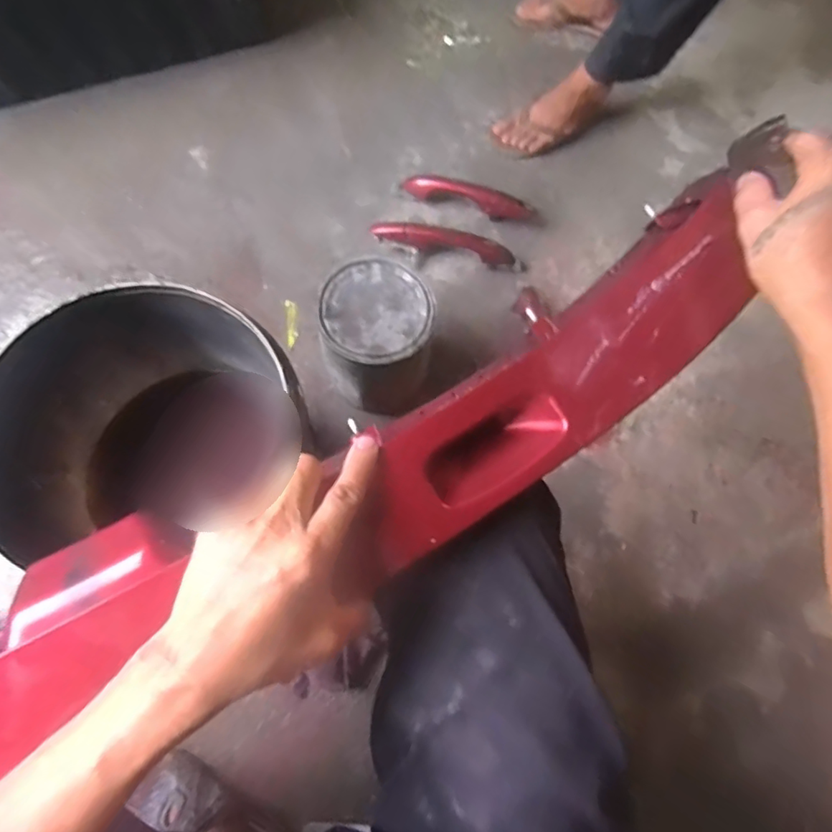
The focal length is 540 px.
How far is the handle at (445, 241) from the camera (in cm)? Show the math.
Opposite edges: (370, 227), (515, 258)
True size ≈ 26.0 cm
Apparent size = √((515 - 370)² + (258 - 227)²) = 148 px
Depth = focal length · true size / apparent size = 540 · 26.0 / 148 = 94.9 cm
